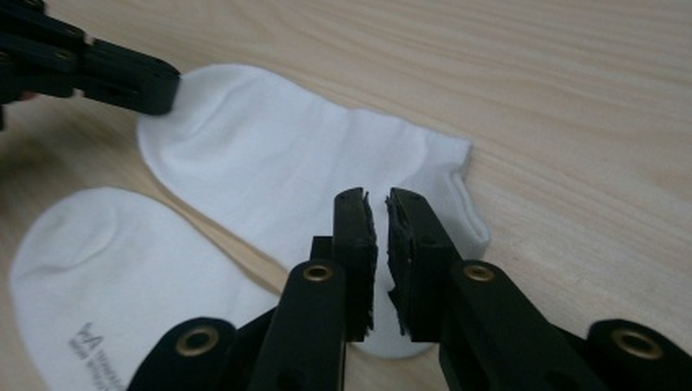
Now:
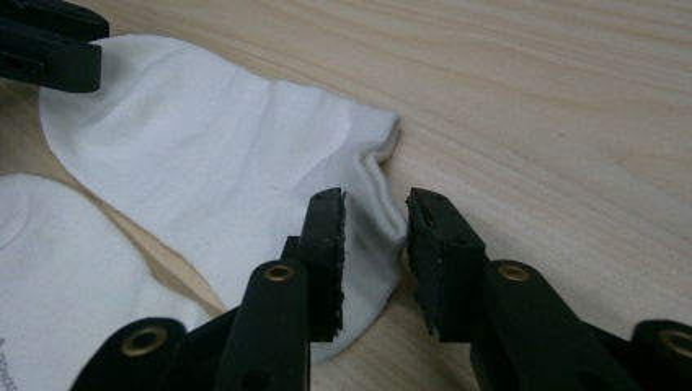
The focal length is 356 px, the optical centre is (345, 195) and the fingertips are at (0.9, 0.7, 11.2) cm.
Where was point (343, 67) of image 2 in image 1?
[405, 99]
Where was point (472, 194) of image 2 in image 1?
[533, 209]
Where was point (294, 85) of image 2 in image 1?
[375, 114]
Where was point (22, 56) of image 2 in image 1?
[120, 86]
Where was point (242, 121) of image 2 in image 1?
[319, 144]
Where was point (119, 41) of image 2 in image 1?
[201, 72]
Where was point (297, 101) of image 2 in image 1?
[380, 128]
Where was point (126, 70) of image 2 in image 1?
[209, 96]
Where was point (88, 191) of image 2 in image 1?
[180, 201]
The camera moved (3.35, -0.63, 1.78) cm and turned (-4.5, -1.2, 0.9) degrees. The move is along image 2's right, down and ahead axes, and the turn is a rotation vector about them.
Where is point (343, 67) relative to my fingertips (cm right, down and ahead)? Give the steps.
Match in image 1: (405, 99)
Lens distortion: small
Corrected for the turn = (405, 99) rotated by (4.5, 1.2, -0.9) degrees = (413, 67)
Parallax in x = 413 − 343 = 70 px
Pixels from centre = 413 − 345 = 68 px
Depth = (focal length × move right − pixels from centre × move ahead) ÷ parallax = (356 × 3.35 − 68 × 1.78) ÷ 70 = (1192.6 − 121.04) ÷ 70 = 1071.56 ÷ 70 = 15.3 cm
Right of the camera = (x − centre x) × depth ÷ focal length = (343 − 345) × 15.3 ÷ 356 = -0.1 cm
Down from the camera = (y − centre y) × depth ÷ focal length = (67 − 195) × 15.3 ÷ 356 = -5.5 cm
Offset = (right, down, depth) − fingertips = (-0.1, -5.5, 15.3) − (0.9, 0.7, 11.2) = (-1.0, -6.2, 4.1) cm
Between the fingers? no
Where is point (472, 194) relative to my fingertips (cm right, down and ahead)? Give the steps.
Match in image 1: (533, 209)
Lens distortion: small
Corrected for the turn = (533, 209) rotated by (4.5, 1.2, -0.9) degrees = (543, 178)
Parallax in x = 543 − 472 = 71 px
Pixels from centre = 543 − 345 = 198 px
Depth = (focal length × move right − pixels from centre × move ahead) ÷ parallax = (356 × 3.35 − 198 × 1.78) ÷ 71 = (1192.6 − 352.44) ÷ 71 = 840.16 ÷ 71 = 11.8 cm
Right of the camera = (x − centre x) × depth ÷ focal length = (472 − 345) × 11.8 ÷ 356 = 4.2 cm
Down from the camera = (y − centre y) × depth ÷ focal length = (194 − 195) × 11.8 ÷ 356 = 0.0 cm
Offset = (right, down, depth) − fingertips = (4.2, 0.0, 11.8) − (0.9, 0.7, 11.2) = (3.3, -0.7, 0.6) cm
Between the fingers? maybe
